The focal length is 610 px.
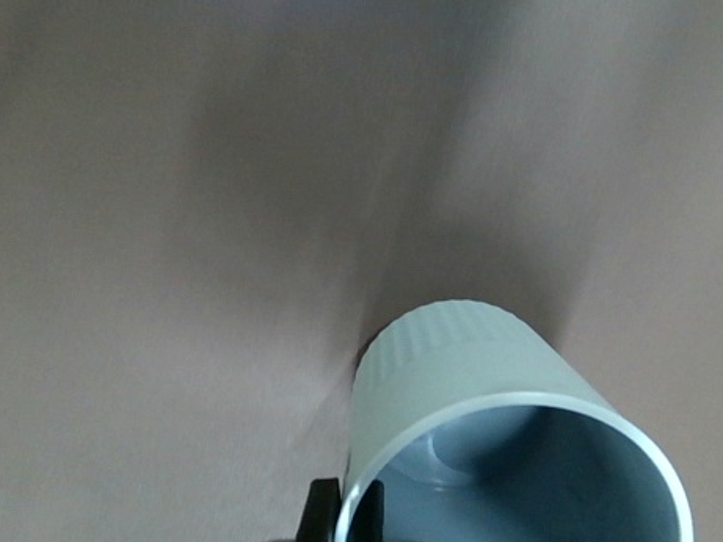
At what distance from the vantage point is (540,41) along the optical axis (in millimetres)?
209

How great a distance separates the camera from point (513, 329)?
0.19 m

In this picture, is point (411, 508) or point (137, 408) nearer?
point (411, 508)

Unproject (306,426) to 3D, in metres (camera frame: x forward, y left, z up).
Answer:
(0.223, 0.020, -0.058)

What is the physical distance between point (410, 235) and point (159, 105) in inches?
3.78

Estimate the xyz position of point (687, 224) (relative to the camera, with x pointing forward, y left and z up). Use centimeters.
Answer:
(21.6, -11.9, 1.7)

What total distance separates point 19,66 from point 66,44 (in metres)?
0.02

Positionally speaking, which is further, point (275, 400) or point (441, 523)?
point (275, 400)

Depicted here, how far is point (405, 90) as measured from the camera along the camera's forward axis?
0.21 m

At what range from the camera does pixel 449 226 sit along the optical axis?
21.5cm

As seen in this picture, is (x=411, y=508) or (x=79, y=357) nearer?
(x=411, y=508)

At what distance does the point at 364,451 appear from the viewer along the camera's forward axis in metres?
0.14

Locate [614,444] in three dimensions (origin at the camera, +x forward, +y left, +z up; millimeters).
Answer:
(154, -66, -45)

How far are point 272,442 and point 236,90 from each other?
0.13 metres

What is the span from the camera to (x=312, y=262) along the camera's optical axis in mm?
216

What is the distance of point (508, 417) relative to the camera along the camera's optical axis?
20.7 centimetres

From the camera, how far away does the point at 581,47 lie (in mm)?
210

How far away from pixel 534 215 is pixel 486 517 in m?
0.10

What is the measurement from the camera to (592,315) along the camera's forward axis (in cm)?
21.9

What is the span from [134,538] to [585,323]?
187 millimetres

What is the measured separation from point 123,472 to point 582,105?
213 mm
